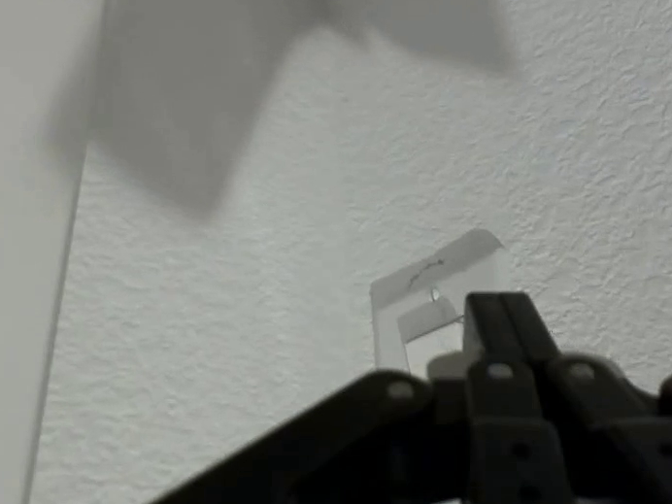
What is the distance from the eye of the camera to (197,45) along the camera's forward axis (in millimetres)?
338

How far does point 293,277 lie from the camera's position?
0.323m

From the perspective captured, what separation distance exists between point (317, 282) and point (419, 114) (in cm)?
9.6

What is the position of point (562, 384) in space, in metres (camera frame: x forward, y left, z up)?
(0.122, -0.039, -0.023)

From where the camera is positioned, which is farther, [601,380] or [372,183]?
[372,183]

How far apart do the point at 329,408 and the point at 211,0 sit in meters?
0.293

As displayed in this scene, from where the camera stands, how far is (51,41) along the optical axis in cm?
27.5

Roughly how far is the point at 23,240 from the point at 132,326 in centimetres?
4.6

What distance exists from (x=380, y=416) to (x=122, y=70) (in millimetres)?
230

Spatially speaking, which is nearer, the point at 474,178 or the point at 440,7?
the point at 474,178

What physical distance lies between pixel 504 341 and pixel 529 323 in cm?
1.2

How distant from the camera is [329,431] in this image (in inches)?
4.25

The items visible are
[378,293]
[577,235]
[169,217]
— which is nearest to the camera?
[577,235]

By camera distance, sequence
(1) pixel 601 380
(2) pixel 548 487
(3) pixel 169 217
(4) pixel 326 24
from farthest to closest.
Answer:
(4) pixel 326 24
(3) pixel 169 217
(1) pixel 601 380
(2) pixel 548 487

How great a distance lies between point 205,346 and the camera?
0.274 m

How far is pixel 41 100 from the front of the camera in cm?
26.1

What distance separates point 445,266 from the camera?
300 mm

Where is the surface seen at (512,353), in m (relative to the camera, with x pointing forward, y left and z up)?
(0.134, -0.034, -0.019)

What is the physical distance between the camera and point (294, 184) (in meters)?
0.350

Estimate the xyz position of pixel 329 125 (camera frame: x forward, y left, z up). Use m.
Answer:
(0.389, 0.003, 0.069)

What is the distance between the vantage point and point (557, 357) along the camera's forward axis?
0.132 metres

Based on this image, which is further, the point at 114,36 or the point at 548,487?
the point at 114,36

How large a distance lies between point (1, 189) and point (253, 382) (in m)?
0.114
